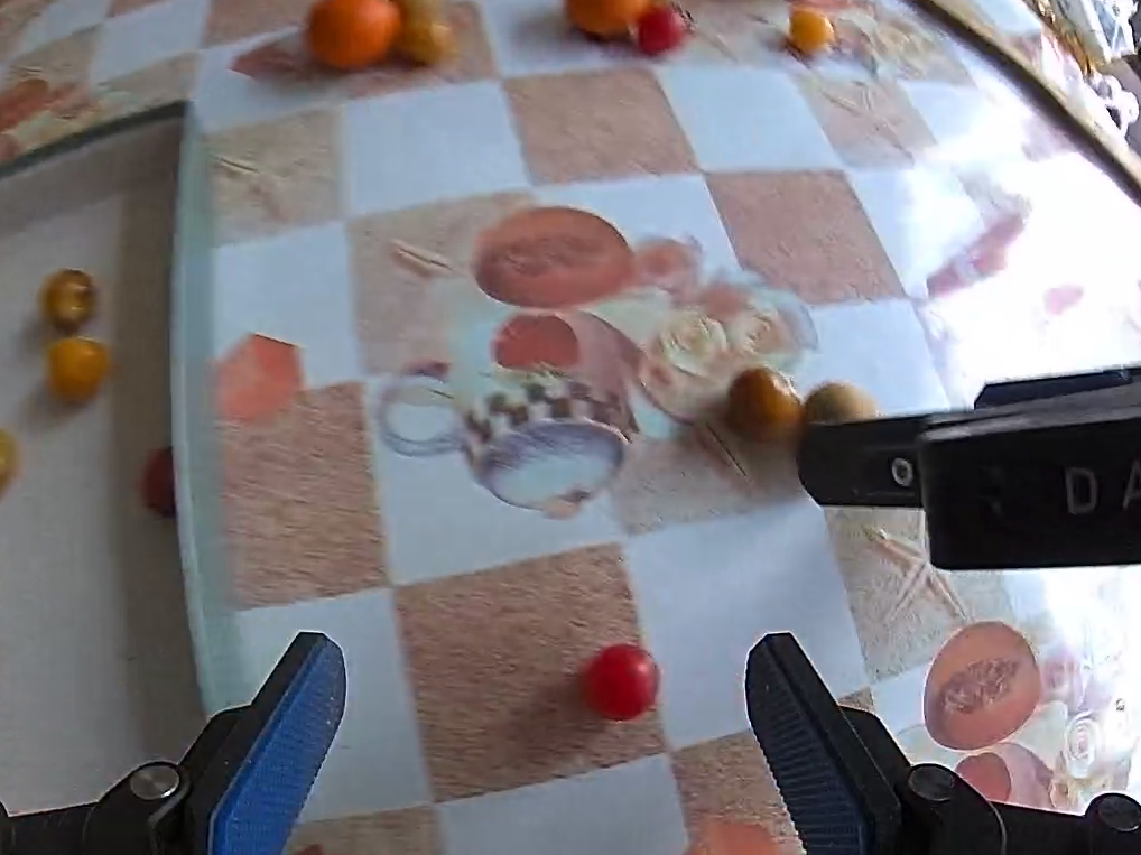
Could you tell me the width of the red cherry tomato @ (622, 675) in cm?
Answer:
2.0
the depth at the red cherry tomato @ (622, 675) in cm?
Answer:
16.9
